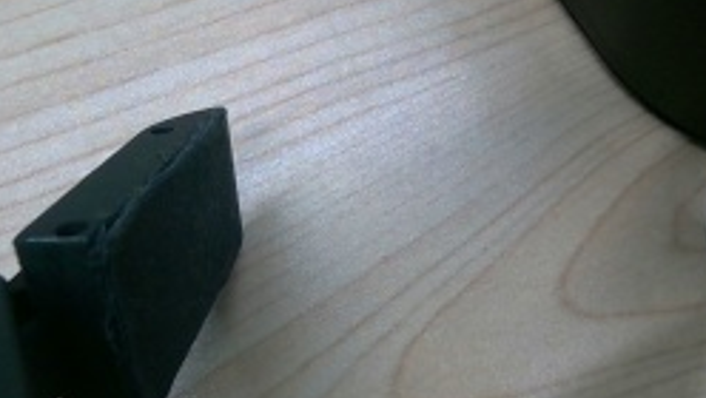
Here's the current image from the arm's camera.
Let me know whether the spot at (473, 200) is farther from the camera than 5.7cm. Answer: yes
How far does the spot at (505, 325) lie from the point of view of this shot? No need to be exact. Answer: 9cm
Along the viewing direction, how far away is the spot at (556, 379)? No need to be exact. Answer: 9cm
